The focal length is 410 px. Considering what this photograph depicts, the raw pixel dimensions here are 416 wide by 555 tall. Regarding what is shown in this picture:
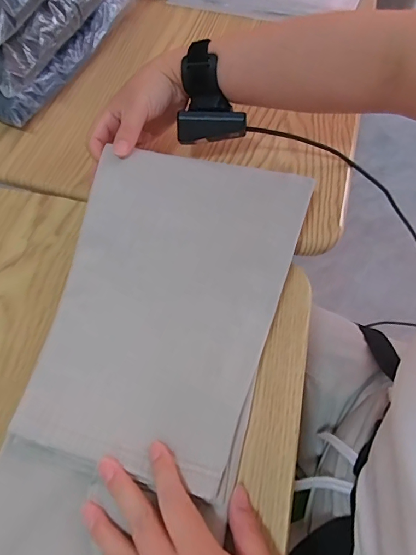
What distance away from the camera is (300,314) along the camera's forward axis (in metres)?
0.381

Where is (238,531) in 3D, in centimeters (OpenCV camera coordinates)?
(1.9, 15.6, 30.1)

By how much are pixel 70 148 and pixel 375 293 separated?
92.8 centimetres

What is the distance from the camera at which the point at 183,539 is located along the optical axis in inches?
11.06

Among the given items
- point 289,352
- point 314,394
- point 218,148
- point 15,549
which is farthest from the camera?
point 314,394

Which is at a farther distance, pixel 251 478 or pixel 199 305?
pixel 199 305

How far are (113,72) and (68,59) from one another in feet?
0.201

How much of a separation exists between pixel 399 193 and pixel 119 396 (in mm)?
1190

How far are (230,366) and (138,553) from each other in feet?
0.423

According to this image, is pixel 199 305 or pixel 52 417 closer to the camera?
pixel 52 417

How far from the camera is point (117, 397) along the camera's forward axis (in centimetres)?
33.3

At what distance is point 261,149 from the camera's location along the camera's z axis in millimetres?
445

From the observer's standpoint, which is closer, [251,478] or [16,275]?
[251,478]

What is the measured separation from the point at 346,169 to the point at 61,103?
1.213ft

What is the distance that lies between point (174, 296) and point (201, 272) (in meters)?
0.032

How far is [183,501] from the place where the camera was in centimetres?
29.3

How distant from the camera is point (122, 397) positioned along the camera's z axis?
0.333 m

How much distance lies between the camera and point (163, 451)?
31.3 centimetres

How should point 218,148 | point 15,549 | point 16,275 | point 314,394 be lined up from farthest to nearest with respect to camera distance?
point 314,394
point 218,148
point 16,275
point 15,549

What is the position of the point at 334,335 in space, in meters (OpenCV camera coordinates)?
(0.167, 0.069, 0.570)

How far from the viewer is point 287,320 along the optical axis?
0.378m

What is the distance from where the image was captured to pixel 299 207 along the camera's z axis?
0.370 metres

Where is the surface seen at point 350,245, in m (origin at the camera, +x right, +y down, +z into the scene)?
(0.408, -0.104, 1.181)
